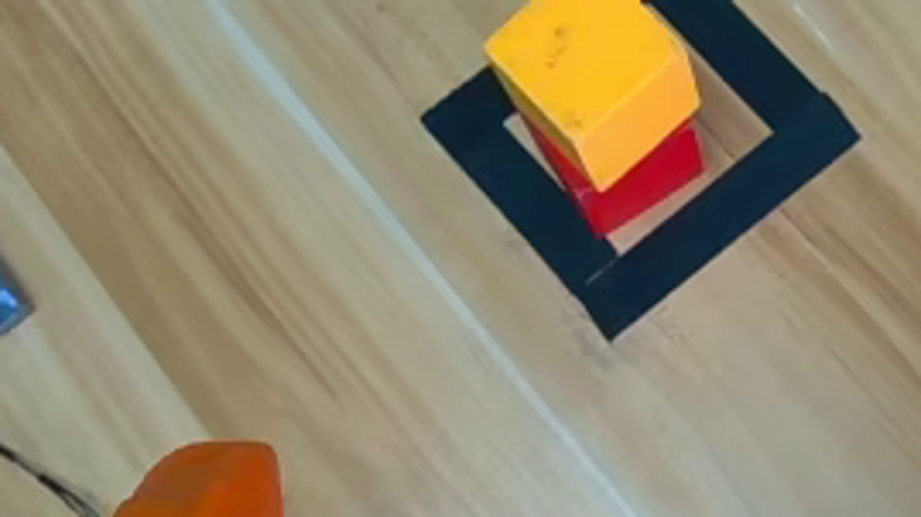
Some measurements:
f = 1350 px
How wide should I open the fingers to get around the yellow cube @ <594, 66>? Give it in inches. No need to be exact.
2 in.
